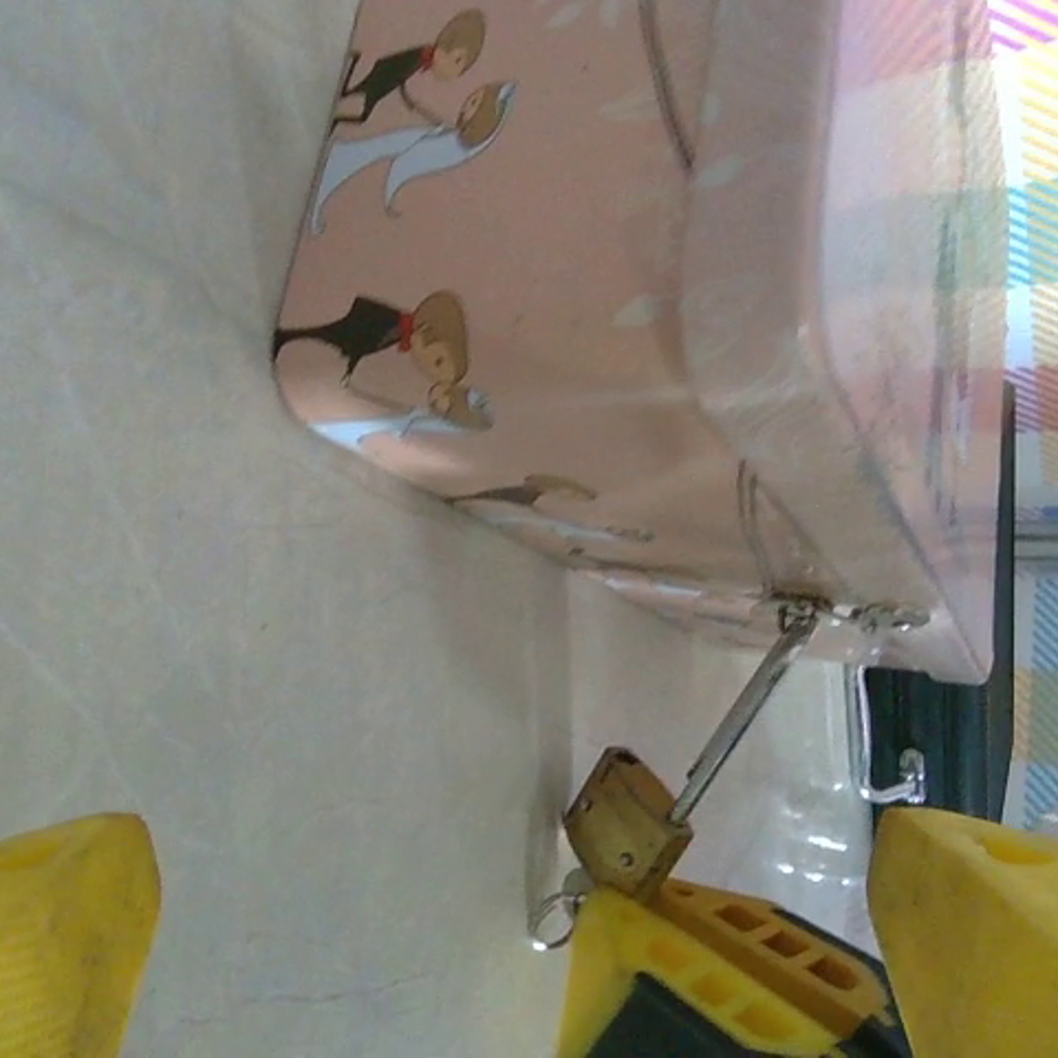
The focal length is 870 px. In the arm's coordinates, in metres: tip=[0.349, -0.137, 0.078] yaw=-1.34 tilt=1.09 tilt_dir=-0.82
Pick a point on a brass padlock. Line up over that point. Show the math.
Brass padlock: pixel (627, 838)
Going straight down, the gripper lands at: (153, 780)
Gap right in the picture ~ 0.107 m
Gap up in the picture ~ -0.037 m
Picture right, in the arm's axes = (cos(yaw), sin(yaw)) = (cos(-1.34), sin(-1.34)) = (0.229, -0.973)
Picture up, in the arm's axes = (-sin(yaw), cos(yaw)) = (0.973, 0.229)
Move = gap right * picture right + gap up * picture up = 0.107 * (0.229, -0.973) + (-0.037) * (0.973, 0.229) = (-0.011, -0.113) m
New position = tip + move = (0.349, -0.137) + (-0.011, -0.113) = (0.338, -0.250) m
Distance to move = sqrt((-0.011)**2 + (-0.113)**2) = 0.114 m
Lined up to begin with (within 0.02 m)? 0.114 >= 0.02, so no
